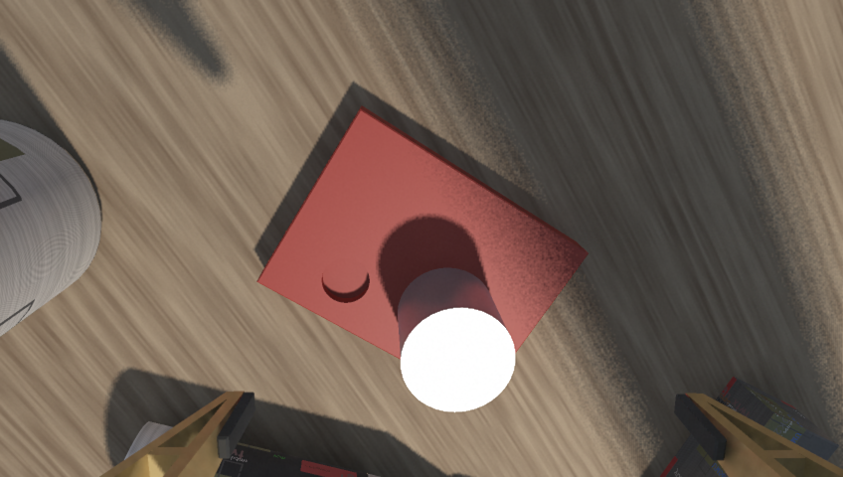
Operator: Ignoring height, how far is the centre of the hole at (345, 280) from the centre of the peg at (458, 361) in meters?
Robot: 0.04
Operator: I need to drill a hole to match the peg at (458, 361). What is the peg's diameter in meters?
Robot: 0.04
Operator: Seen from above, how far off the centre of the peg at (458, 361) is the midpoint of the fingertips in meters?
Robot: 0.03
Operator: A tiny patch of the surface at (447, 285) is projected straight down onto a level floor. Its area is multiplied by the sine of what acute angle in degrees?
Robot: 0
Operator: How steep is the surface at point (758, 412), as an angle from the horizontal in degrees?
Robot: 90
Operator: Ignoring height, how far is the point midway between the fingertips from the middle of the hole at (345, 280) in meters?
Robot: 0.03
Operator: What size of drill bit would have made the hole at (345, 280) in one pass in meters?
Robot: 0.02
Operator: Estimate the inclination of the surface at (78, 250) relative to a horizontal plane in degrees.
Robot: 90
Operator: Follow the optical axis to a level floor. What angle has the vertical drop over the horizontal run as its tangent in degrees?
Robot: 73
